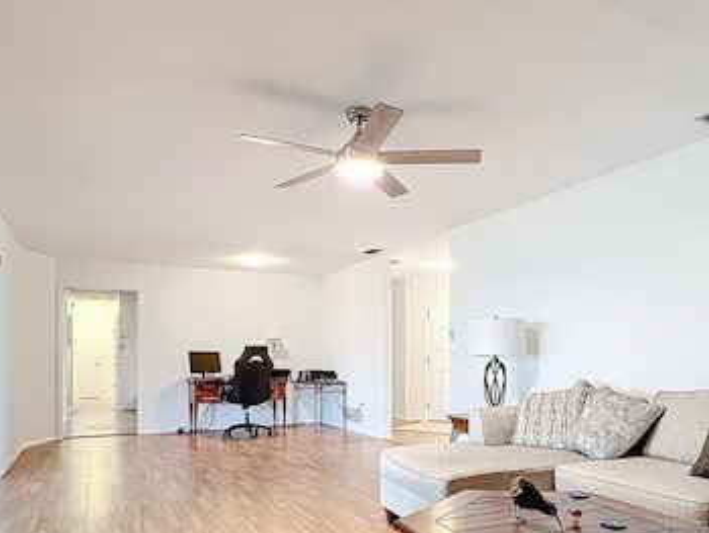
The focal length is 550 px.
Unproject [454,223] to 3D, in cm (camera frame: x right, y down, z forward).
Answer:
(100, -38, 551)

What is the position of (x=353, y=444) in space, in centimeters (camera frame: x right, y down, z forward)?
(0, 219, 642)

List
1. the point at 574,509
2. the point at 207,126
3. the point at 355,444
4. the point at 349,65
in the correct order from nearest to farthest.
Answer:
the point at 574,509 → the point at 349,65 → the point at 207,126 → the point at 355,444

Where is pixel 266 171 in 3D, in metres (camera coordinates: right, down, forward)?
(-0.59, -0.61, 3.99)

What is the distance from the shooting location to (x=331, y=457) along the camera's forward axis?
568 cm

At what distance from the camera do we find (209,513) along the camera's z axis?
11.9 ft

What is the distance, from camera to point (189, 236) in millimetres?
6170

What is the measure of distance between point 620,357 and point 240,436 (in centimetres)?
523

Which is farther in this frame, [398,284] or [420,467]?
[398,284]

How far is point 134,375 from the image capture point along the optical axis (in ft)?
30.0

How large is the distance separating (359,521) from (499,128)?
101 inches

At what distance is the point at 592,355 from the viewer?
400 centimetres

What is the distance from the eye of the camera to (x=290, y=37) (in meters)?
2.41

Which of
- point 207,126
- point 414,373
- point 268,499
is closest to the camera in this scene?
point 207,126

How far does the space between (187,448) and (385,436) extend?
242cm

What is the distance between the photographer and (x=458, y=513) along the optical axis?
2011 millimetres

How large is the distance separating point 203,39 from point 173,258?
5.48m

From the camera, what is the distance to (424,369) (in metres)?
8.77

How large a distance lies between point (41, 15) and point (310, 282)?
6806mm

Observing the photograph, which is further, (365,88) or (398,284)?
(398,284)

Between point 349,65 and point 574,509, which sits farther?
point 349,65

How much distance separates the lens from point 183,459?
5731 mm

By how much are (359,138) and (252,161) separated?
1208 millimetres
